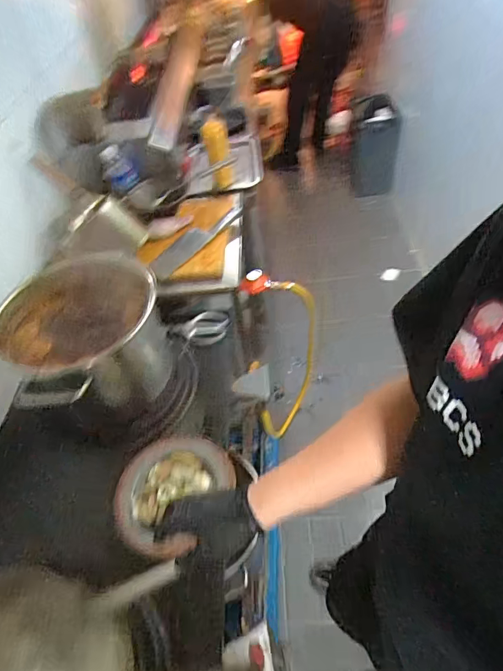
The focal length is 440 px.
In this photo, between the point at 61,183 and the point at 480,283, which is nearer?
the point at 480,283

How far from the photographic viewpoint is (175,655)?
628 millimetres

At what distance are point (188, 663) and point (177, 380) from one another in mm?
503

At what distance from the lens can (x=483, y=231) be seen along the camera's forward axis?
368mm

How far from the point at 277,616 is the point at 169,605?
496 millimetres

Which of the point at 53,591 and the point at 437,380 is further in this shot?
the point at 53,591

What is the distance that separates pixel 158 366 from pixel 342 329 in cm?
106.7

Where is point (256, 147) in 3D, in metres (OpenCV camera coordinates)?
(0.017, -0.691, 1.604)

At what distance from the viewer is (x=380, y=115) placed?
7.304 ft

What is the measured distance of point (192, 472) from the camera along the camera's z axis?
80.6 cm

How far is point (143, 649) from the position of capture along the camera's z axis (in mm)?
622

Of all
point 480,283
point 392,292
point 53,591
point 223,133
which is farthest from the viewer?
point 392,292

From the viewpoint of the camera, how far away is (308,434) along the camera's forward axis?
5.504 feet

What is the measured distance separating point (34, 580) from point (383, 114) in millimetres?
2424

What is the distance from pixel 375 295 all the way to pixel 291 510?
170.7 cm

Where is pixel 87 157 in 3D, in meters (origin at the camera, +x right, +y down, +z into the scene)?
(-0.457, -0.497, 1.220)

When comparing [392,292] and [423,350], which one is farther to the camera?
[392,292]

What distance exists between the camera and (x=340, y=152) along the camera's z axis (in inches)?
92.58

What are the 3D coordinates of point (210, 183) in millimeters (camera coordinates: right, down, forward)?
(-128, -475, 1368)

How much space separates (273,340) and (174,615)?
4.068 feet

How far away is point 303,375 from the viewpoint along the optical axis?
173.1 centimetres

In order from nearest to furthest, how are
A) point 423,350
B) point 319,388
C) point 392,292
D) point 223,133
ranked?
point 423,350, point 223,133, point 319,388, point 392,292

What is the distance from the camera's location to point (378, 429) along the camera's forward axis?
50.6 cm
